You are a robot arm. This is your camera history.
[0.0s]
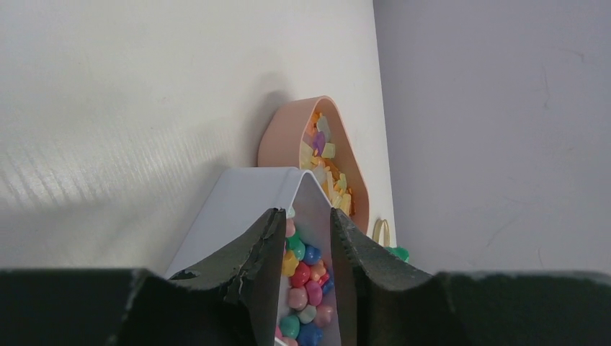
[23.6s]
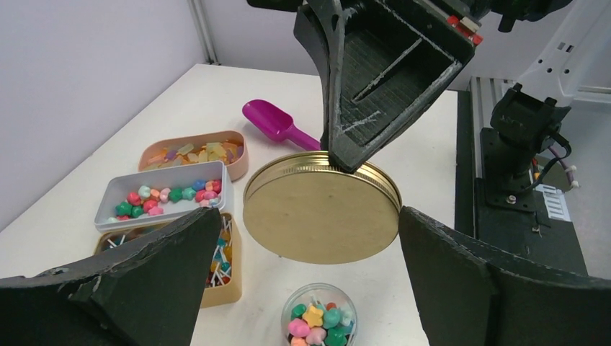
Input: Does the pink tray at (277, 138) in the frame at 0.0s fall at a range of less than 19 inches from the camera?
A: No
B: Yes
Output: B
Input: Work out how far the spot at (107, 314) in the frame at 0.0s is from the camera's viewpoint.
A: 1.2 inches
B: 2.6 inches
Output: A
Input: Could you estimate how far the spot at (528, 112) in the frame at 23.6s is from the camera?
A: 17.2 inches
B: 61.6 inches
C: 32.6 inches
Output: A
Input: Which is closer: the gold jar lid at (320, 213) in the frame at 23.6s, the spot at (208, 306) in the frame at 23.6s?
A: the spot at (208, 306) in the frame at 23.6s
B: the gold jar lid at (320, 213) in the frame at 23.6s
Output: B
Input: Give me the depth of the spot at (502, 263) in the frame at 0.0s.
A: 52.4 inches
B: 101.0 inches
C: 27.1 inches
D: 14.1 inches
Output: C
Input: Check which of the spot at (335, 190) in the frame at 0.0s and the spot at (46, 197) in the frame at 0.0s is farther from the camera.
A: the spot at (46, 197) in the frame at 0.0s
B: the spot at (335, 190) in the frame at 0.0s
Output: B
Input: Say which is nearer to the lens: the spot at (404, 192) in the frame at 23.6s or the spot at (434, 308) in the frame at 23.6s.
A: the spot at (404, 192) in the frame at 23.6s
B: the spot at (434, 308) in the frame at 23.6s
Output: B
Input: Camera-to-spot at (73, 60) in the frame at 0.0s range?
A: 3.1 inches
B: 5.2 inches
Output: B
